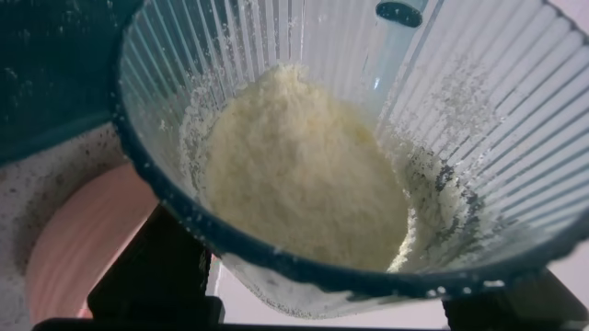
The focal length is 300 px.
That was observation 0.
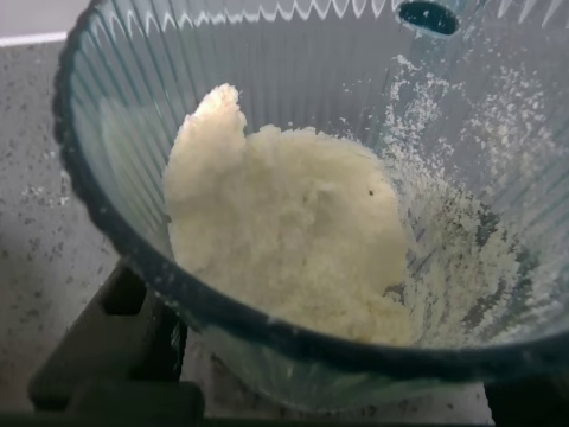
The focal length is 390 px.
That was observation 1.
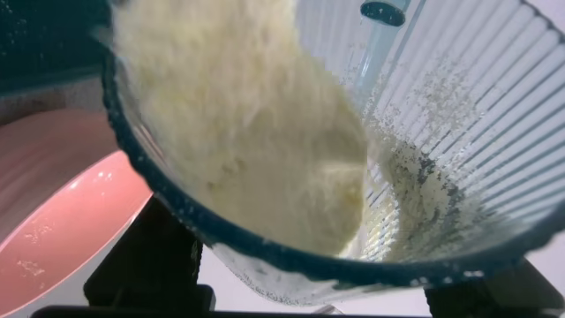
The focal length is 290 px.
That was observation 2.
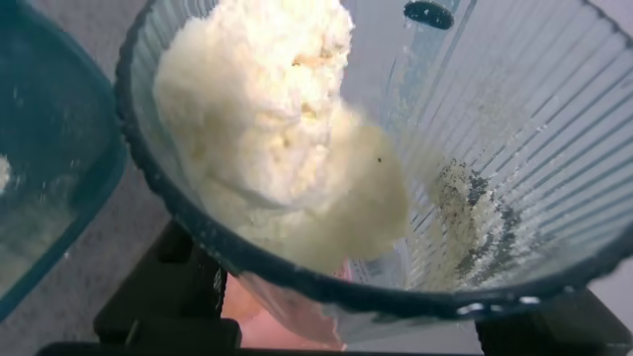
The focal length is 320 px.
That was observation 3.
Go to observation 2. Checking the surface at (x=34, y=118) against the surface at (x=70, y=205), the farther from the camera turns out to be the surface at (x=70, y=205).
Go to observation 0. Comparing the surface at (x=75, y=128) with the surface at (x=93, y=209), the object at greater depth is the surface at (x=93, y=209).
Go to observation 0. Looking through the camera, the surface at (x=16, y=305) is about 17cm away.
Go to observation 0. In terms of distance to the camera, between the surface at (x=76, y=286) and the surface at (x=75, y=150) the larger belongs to the surface at (x=75, y=150).
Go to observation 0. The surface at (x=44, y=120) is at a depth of 8cm.
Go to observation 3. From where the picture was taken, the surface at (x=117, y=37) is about 26cm away.
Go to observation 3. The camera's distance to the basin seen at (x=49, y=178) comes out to 18cm.
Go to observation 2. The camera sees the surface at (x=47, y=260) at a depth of 22cm.
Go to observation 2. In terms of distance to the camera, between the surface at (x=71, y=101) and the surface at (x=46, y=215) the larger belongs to the surface at (x=46, y=215).
